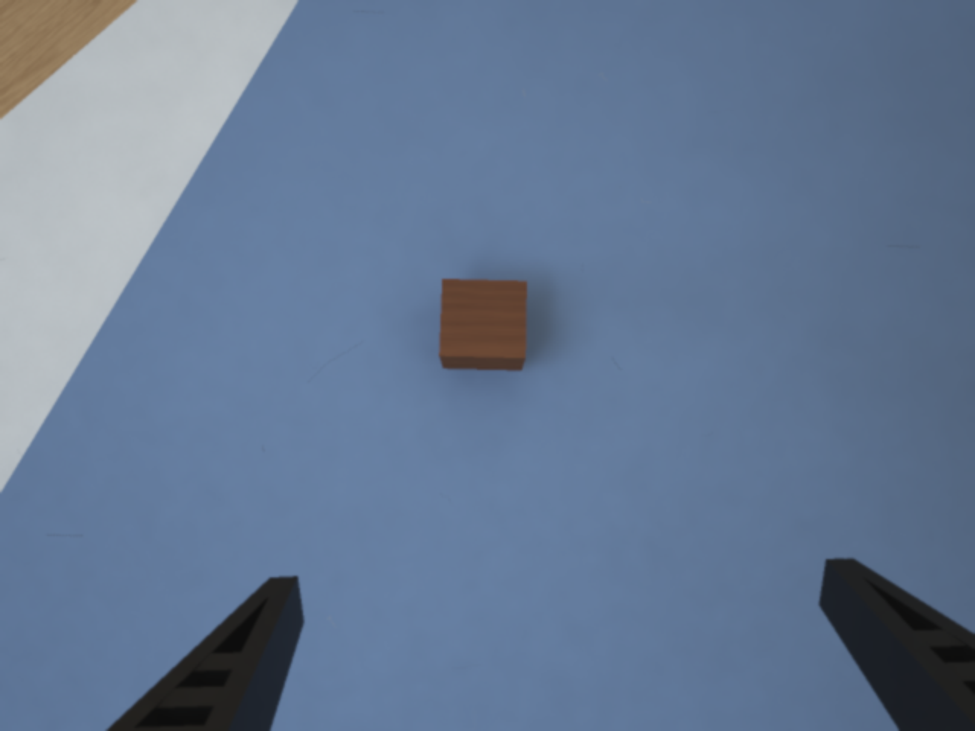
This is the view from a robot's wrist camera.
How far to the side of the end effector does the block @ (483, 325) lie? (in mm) left: 10
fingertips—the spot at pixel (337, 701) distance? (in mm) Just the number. 148
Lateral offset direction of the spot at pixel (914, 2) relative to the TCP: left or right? right
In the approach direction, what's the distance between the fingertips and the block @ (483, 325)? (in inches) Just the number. 4.9
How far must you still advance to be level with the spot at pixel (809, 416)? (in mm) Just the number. 130
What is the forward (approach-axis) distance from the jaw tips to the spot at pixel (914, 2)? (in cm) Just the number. 20.8
